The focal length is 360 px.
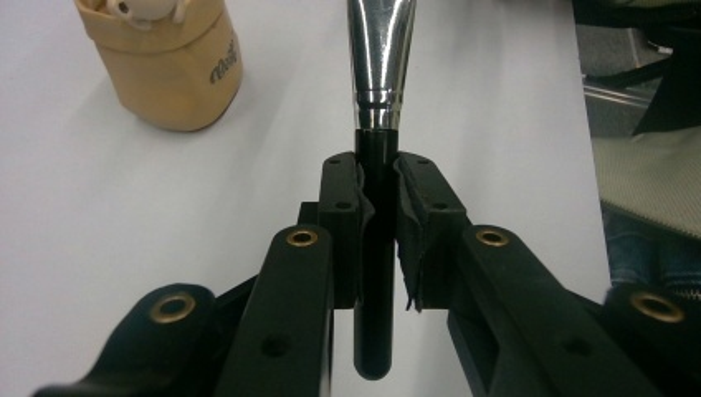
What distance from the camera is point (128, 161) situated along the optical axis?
227 mm

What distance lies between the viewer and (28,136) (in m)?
0.232

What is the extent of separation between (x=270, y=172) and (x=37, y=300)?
138 mm

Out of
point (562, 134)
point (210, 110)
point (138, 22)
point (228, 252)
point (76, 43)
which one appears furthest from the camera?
point (76, 43)

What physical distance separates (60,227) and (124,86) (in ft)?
0.293

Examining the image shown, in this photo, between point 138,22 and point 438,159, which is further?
point 438,159

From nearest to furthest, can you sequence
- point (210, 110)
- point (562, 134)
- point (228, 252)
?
1. point (228, 252)
2. point (210, 110)
3. point (562, 134)

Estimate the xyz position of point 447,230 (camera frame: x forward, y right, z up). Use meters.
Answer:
(0.080, 0.022, -0.007)

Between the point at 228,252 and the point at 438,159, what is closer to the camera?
the point at 228,252

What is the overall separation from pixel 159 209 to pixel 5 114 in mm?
137

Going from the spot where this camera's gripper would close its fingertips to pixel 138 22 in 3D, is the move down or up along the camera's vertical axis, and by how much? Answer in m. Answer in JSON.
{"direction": "up", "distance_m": 0.086}

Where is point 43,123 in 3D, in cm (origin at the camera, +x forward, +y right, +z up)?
(23.8, -20.5, 5.1)

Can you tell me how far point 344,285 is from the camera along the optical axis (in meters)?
0.084

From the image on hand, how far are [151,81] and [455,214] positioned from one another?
7.73 inches

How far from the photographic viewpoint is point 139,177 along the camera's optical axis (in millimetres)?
222

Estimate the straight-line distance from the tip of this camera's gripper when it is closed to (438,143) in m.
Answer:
0.148

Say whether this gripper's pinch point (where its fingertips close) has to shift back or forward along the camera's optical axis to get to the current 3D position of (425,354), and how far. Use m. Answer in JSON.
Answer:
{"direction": "forward", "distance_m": 0.069}

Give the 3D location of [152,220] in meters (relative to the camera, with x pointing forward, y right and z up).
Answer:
(0.209, -0.116, -0.013)

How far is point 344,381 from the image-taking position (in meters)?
0.173

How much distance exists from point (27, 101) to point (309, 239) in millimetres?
283

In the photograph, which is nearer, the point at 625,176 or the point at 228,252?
the point at 228,252

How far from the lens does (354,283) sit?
84mm

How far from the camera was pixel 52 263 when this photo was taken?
0.194 m

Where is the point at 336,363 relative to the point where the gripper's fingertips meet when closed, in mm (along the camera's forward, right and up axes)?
(65, -17, -79)

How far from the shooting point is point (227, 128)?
243 mm

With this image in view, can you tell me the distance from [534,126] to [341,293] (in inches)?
8.93

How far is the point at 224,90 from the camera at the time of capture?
231mm
